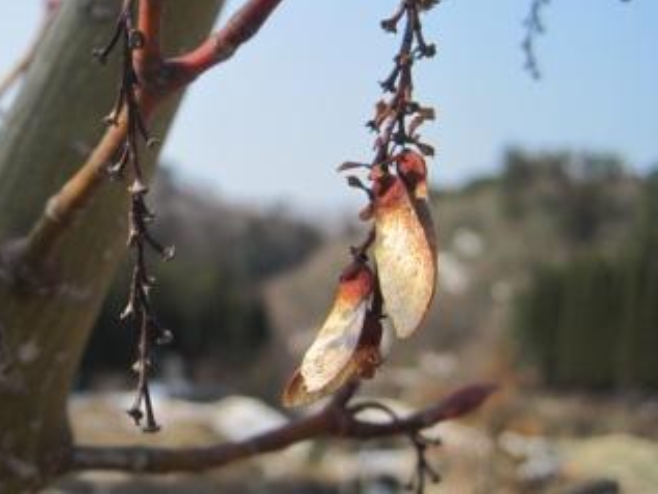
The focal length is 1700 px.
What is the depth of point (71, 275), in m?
0.316
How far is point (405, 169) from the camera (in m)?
0.220
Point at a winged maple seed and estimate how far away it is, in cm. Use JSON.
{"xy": [405, 243], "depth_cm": 21.3}
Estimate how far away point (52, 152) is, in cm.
32.9
